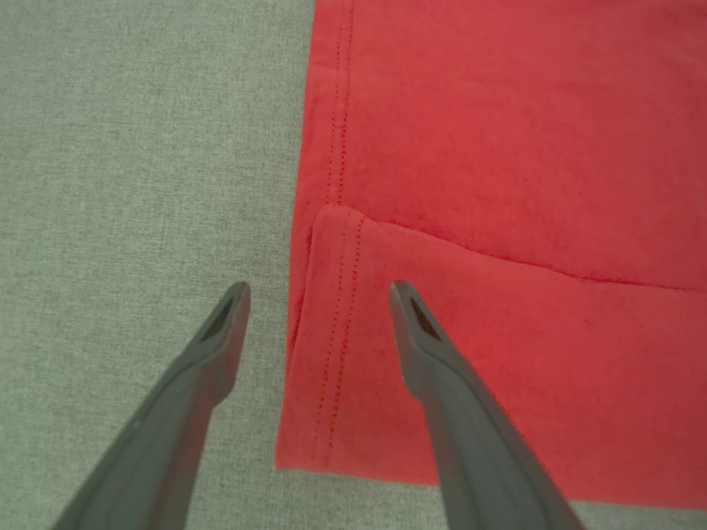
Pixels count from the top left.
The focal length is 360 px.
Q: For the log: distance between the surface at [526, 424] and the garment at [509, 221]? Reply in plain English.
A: 7.1 cm or so.
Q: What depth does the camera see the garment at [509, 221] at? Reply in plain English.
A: Maybe 14.0 cm.
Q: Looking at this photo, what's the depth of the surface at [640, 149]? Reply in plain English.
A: 15.0 cm, roughly.
